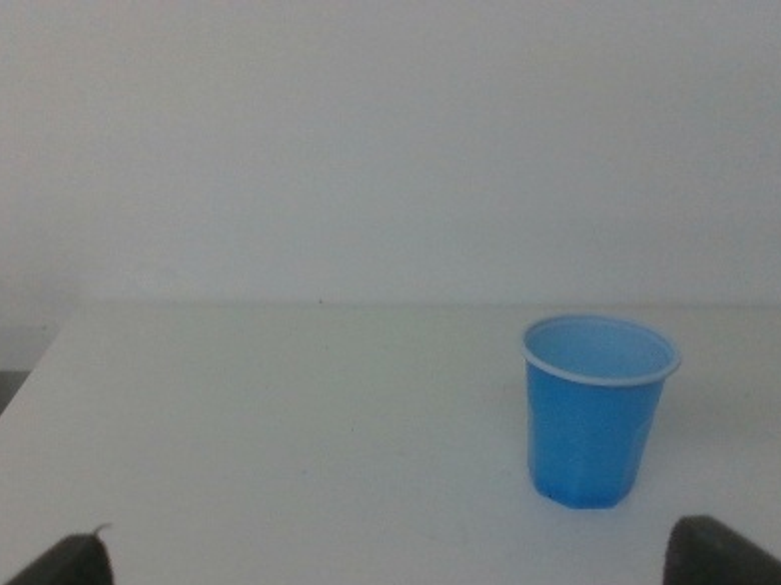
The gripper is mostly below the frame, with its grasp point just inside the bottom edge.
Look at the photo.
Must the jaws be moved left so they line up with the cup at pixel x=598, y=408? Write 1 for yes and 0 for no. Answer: 0
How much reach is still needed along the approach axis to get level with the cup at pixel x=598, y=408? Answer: 0.258 meters
